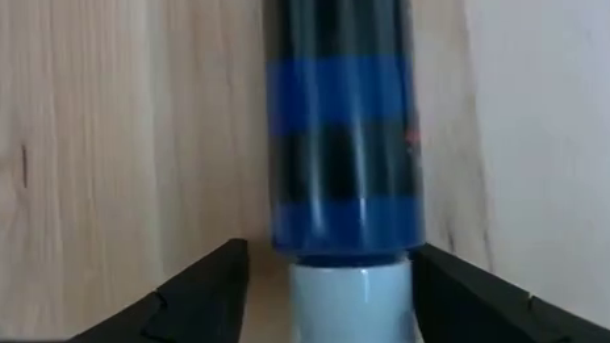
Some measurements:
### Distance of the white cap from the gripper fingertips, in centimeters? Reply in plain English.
Distance from the claw tips to the white cap is estimated at 2.7 cm.

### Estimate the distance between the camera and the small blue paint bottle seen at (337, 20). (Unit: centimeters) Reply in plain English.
Relative to the camera, the small blue paint bottle sits at a depth of 8.2 cm.

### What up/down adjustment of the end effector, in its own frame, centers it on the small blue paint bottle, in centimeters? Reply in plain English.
Relative to where the jaws point in the wrist view, the small blue paint bottle is 5.7 cm up.

